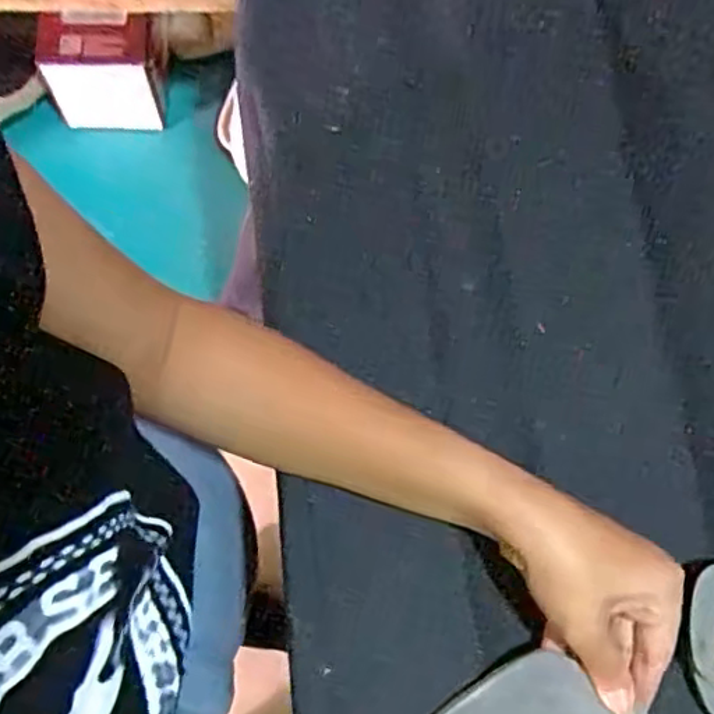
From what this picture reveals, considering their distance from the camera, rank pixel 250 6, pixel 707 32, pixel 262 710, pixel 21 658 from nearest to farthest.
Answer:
pixel 21 658 → pixel 707 32 → pixel 250 6 → pixel 262 710

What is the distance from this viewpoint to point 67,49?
0.68 metres

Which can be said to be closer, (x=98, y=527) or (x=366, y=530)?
(x=98, y=527)

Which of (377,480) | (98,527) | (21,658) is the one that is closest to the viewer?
(21,658)

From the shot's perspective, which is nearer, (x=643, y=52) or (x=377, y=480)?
(x=377, y=480)

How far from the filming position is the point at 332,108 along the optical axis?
0.60m

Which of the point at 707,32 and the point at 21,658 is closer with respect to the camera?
the point at 21,658

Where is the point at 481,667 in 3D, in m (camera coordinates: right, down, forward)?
(0.061, 0.154, 0.376)

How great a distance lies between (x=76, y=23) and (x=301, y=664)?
1.835 ft

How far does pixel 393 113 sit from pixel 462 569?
34.7cm

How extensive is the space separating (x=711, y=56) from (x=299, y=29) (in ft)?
0.89

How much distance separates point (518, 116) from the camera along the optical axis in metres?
0.57

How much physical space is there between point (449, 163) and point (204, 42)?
0.31m

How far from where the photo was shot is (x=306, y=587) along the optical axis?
0.39 meters

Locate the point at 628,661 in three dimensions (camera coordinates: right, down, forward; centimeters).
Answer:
(12.7, 14.4, 36.0)

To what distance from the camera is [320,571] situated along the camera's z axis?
1.284 feet

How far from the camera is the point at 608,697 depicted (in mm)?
357

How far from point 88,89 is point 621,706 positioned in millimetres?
645

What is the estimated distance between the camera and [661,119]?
531 mm

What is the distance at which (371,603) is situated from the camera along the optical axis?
38.8 centimetres

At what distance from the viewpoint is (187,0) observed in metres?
0.53

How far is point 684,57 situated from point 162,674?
1.557ft

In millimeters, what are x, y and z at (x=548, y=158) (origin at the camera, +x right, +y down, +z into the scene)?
(131, -133, 563)
